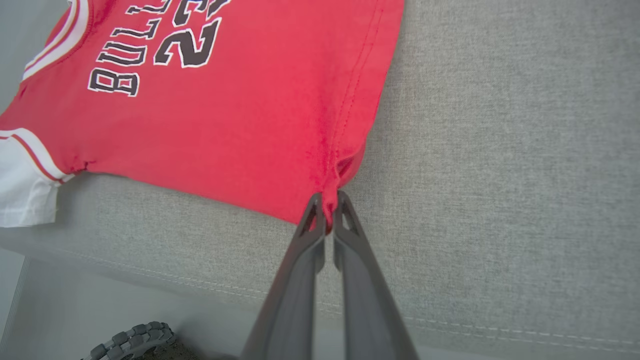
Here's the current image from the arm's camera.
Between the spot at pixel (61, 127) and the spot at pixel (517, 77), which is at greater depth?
spot at pixel (61, 127)
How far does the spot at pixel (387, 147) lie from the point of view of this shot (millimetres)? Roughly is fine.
151
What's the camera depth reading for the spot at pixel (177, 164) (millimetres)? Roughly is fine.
181
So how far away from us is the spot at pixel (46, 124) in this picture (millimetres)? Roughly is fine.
220
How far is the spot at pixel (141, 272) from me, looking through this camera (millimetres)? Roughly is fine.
203
